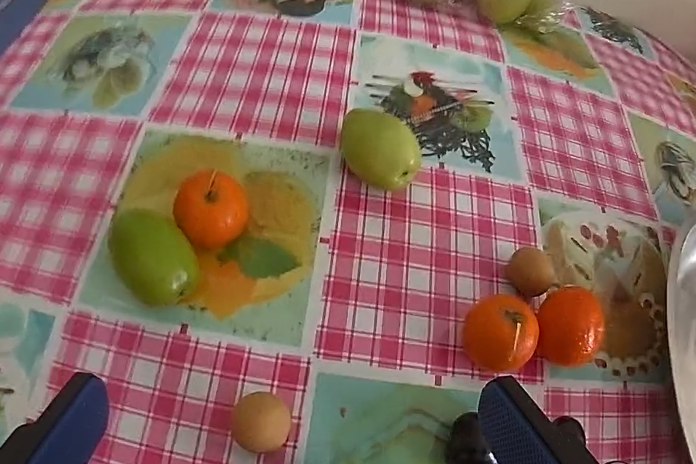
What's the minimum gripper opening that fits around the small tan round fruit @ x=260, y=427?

about 2.4 cm

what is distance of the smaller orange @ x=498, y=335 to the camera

about 17.9 cm

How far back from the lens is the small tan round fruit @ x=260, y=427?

about 16.6 cm

